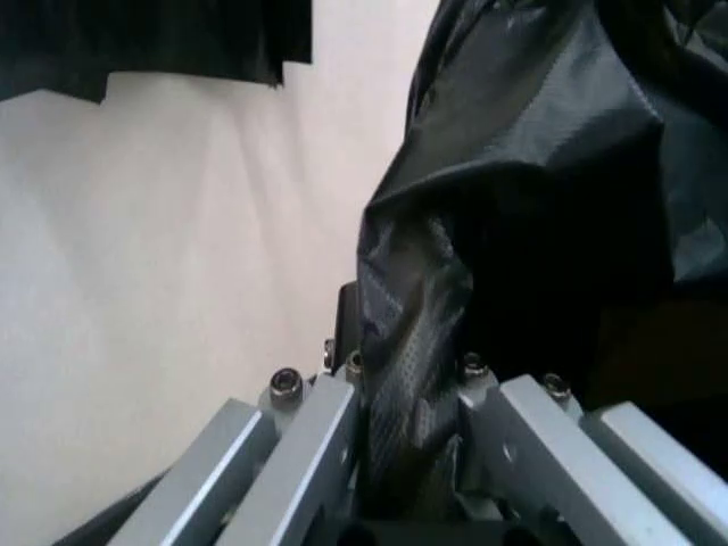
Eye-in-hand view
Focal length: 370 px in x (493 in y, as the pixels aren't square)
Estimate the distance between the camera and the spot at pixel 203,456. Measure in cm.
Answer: 7.1 centimetres
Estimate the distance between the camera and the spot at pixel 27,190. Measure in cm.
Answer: 29.4 centimetres
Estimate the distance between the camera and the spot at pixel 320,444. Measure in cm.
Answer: 7.4 centimetres
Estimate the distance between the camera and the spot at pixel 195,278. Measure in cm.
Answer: 40.7 centimetres
